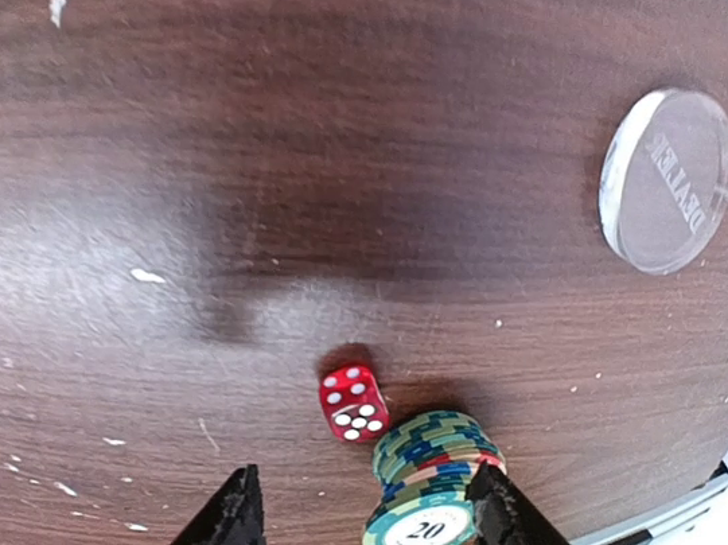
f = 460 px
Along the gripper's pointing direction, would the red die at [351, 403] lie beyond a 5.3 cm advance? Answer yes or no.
no
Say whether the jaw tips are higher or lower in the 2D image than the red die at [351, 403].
lower
